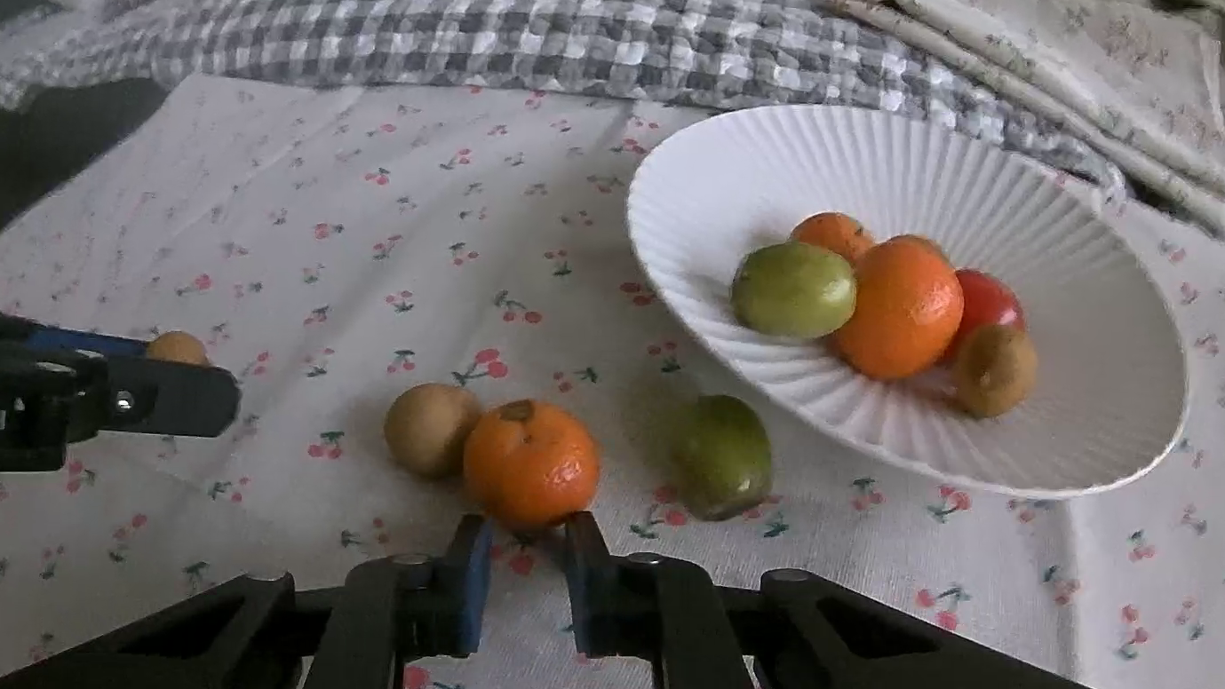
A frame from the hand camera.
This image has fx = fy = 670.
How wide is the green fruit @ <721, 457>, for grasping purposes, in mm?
about 27 millimeters
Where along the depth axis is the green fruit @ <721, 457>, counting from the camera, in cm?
about 16.6 centimeters
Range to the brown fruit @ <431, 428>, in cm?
about 17.9 centimeters
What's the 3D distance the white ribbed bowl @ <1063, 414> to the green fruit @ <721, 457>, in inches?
about 4.7 inches
